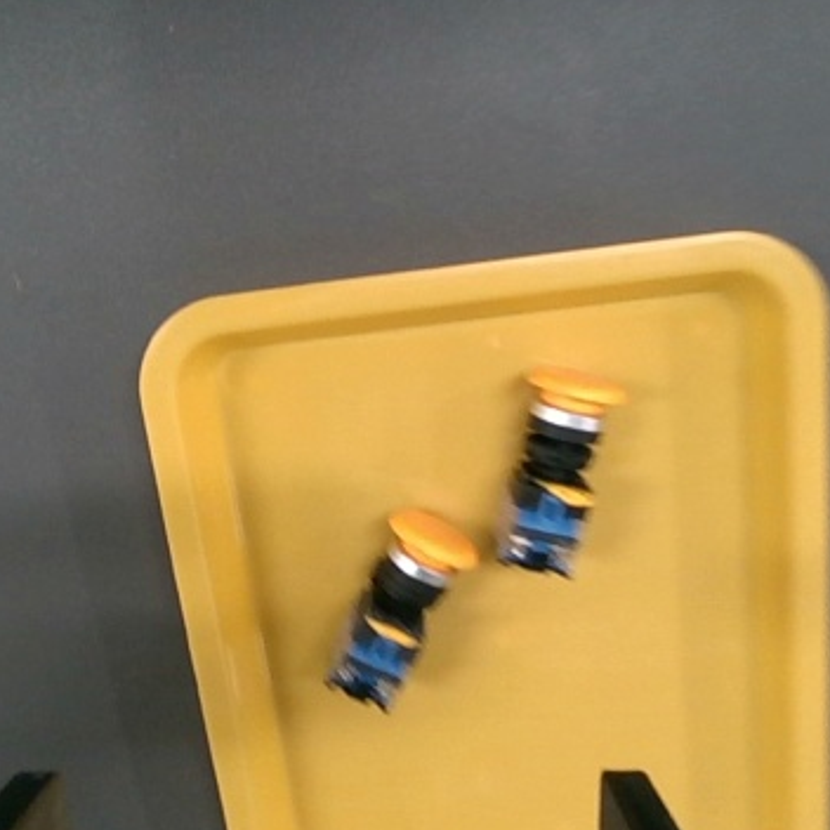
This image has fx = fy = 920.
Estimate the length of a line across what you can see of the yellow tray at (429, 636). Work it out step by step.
Actual size ≈ 26.5 cm
Edges: (194, 666), (828, 587)
Size in the image = √((828 - 194)² + (666 - 587)²) = 639 px
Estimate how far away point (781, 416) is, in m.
0.362
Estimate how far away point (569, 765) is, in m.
0.425
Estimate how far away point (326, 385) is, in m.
0.382
